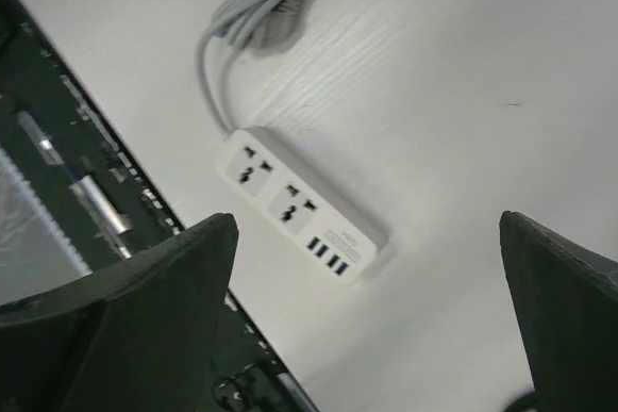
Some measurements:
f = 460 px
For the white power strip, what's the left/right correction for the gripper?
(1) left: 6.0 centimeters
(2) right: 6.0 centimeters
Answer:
(1)
